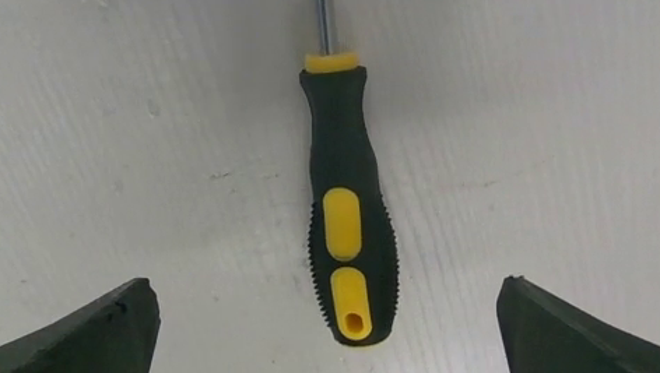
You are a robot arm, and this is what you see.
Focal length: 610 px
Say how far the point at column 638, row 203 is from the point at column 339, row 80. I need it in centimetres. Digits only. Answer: 12.1
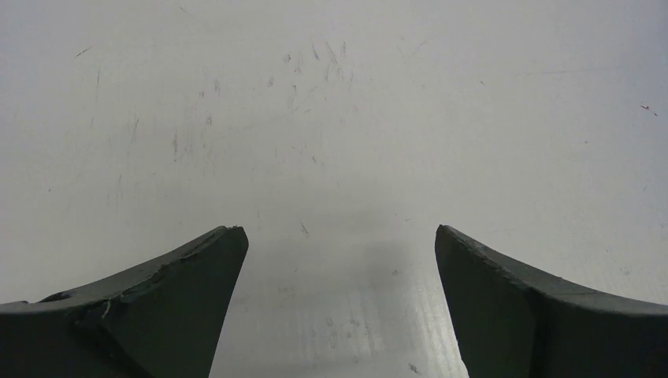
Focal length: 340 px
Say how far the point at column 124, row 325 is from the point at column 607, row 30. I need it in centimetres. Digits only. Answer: 34.3
